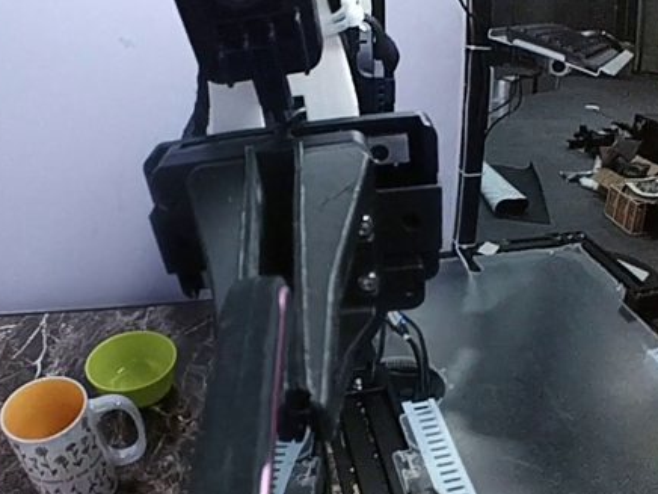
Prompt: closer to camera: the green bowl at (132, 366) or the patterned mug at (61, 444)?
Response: Looks like the patterned mug.

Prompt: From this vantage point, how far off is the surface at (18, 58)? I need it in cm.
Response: About 63.2 centimeters from the camera.

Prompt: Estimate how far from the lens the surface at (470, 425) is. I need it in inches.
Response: I'd say 21.3 inches.

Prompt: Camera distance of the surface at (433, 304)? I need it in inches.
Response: I'd estimate 29.9 inches.

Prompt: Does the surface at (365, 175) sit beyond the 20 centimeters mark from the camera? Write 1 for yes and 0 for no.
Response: 0

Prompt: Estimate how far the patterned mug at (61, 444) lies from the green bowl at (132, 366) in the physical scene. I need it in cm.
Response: Roughly 22.9 centimeters.

